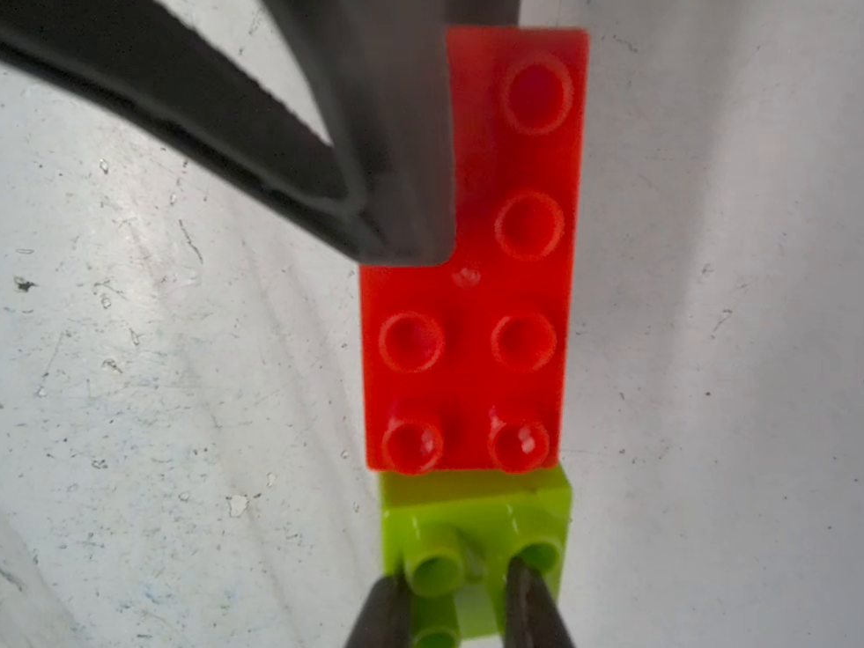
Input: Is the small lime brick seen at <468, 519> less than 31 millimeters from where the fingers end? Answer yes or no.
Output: Yes
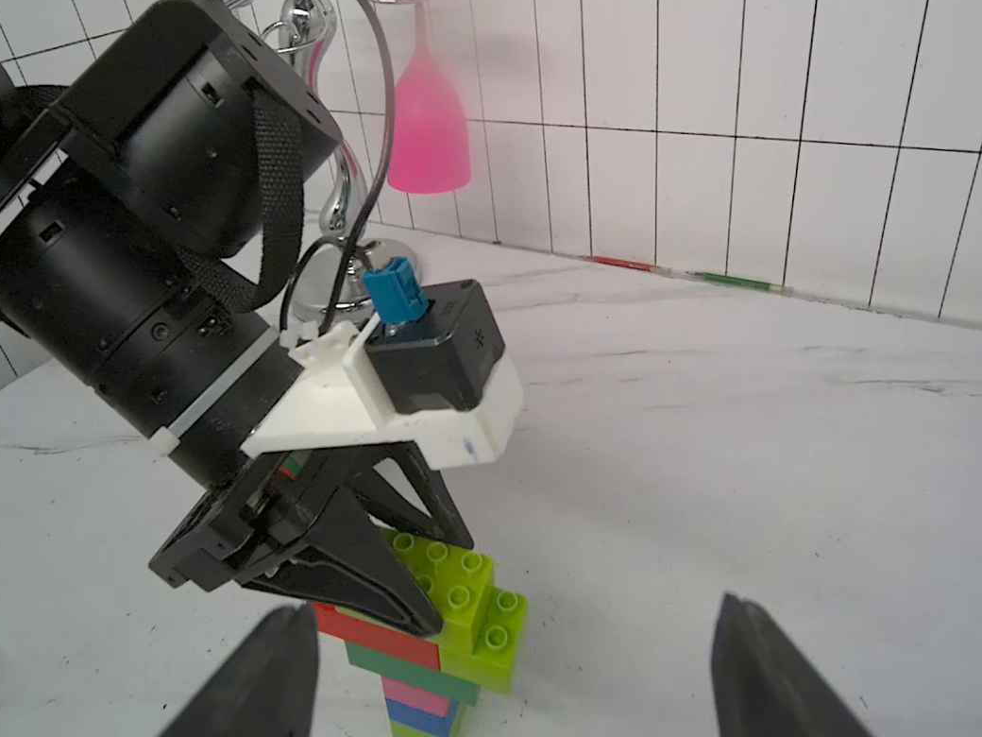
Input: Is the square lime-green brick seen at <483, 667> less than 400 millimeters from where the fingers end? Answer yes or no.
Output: Yes
